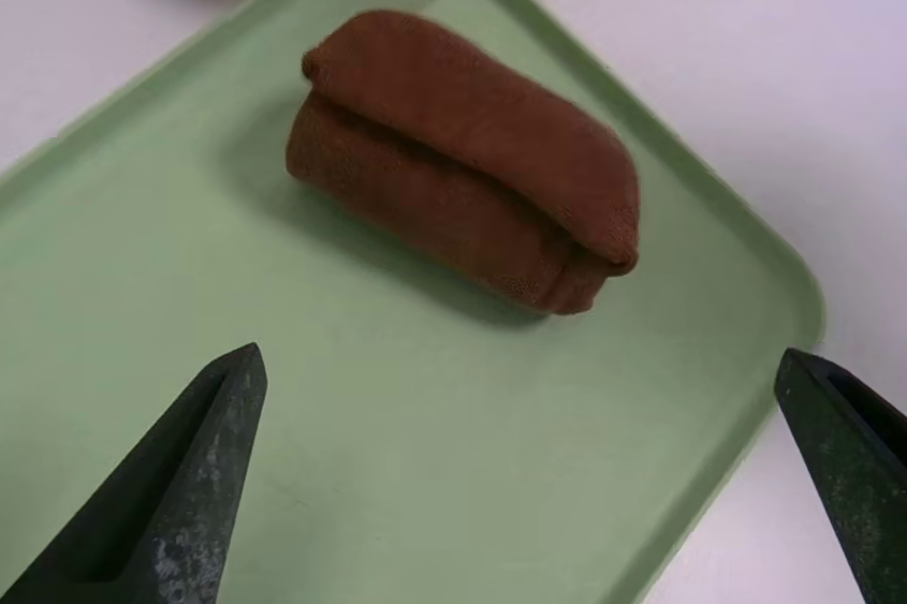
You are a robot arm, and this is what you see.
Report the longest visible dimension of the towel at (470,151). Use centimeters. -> 12.1
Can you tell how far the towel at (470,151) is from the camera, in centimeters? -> 21.3
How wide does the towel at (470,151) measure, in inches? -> 2.6
